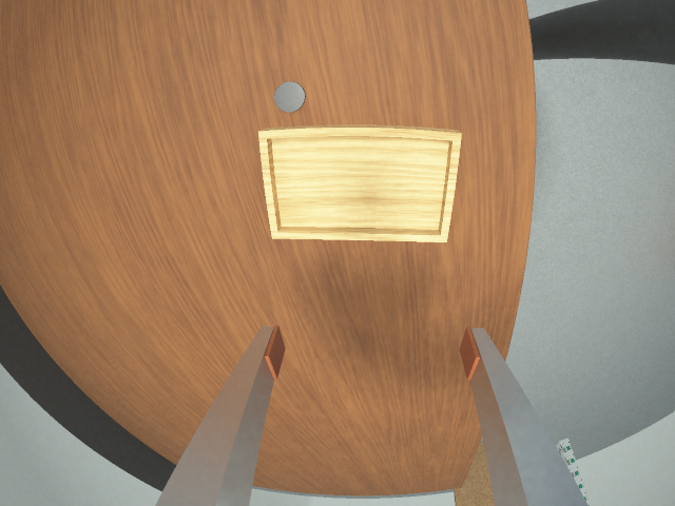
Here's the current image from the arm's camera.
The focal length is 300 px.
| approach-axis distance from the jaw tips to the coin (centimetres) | 12.3 |
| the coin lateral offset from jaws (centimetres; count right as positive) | -5.2 |
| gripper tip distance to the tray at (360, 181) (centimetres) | 12.3 |
